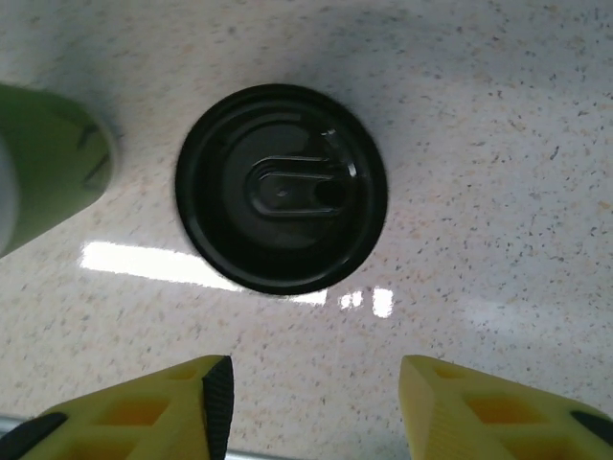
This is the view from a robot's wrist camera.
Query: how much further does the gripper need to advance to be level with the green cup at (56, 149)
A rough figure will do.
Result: Something like 9 centimetres.
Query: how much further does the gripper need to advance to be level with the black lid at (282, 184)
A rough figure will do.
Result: Something like 10 centimetres.
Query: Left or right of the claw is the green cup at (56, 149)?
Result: The green cup at (56, 149)? left.
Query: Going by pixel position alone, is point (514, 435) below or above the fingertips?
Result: In the image, point (514, 435) is below the fingertips.
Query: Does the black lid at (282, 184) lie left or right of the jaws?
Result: Left.
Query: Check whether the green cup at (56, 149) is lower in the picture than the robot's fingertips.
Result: No.
